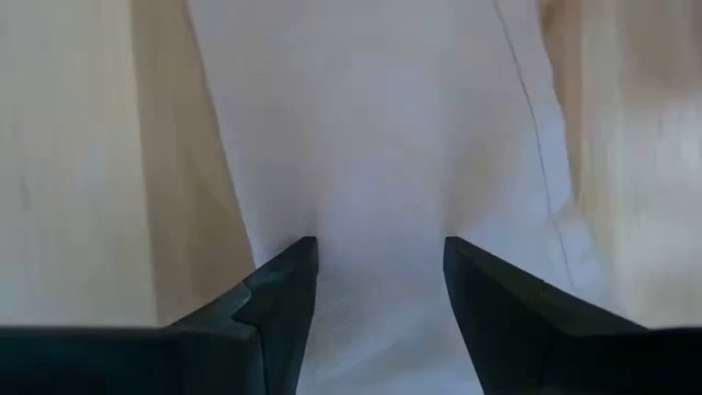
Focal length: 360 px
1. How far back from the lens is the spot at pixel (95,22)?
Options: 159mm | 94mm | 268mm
94mm
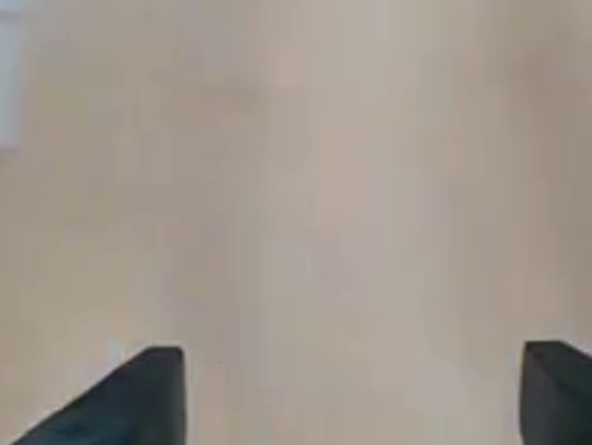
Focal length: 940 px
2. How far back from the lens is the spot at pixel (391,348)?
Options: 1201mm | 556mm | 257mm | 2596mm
257mm
